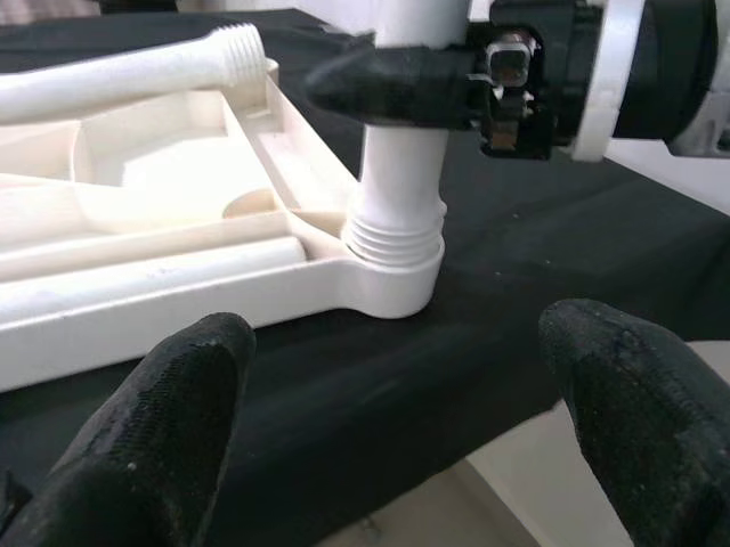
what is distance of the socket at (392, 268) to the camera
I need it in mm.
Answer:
223 millimeters
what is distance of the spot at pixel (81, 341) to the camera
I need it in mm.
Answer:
182 millimeters
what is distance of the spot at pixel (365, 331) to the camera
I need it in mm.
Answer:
233 millimeters
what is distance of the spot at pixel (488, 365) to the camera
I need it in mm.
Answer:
232 millimeters
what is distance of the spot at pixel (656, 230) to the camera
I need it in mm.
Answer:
333 millimeters
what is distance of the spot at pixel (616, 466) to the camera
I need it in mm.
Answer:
73 millimeters
